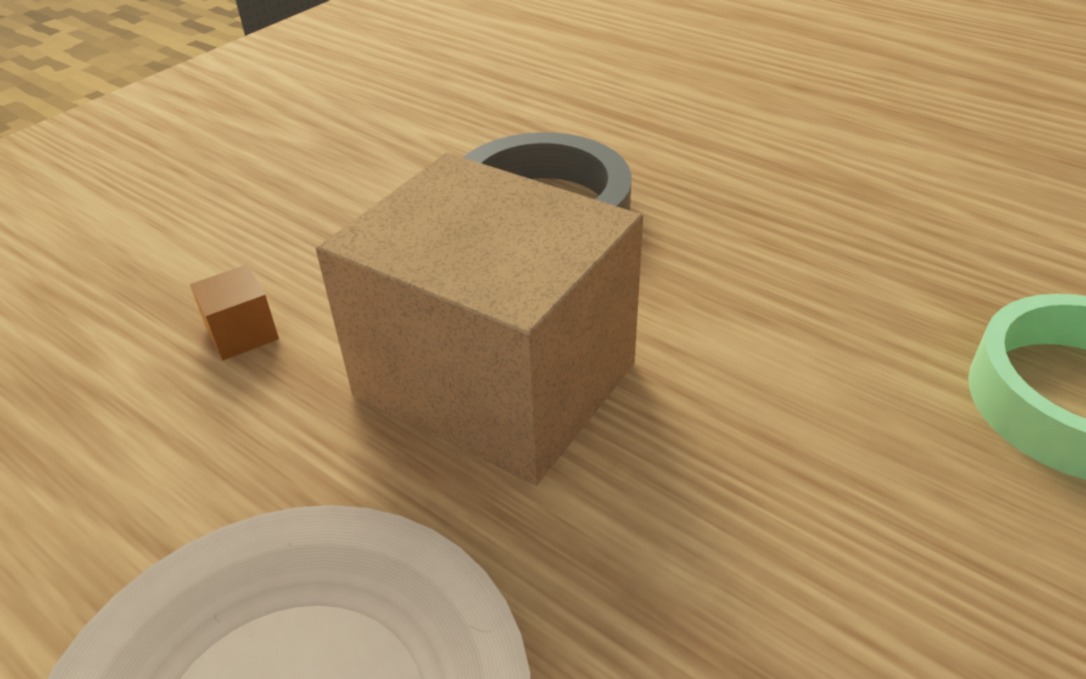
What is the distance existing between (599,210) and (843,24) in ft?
1.46

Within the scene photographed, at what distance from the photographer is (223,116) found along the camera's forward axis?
1.963 ft

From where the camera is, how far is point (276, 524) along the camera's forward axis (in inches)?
12.65

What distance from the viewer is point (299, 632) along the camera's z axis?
30.2cm

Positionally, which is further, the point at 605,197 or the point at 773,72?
the point at 773,72

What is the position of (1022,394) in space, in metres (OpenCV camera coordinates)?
(0.194, 0.022, 0.349)

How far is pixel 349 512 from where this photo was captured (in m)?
0.32

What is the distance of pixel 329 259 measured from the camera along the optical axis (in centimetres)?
33.6

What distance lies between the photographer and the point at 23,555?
0.33 m

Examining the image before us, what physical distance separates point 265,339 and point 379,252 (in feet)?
0.38

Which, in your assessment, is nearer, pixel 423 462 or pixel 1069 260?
pixel 423 462

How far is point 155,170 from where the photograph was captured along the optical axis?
1.795 feet

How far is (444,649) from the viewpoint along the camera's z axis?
290mm

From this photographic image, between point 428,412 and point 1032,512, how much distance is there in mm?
242

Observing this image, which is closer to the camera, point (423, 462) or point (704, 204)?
point (423, 462)

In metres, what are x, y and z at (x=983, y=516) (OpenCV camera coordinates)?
(0.171, 0.068, 0.335)

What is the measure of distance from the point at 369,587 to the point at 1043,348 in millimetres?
321
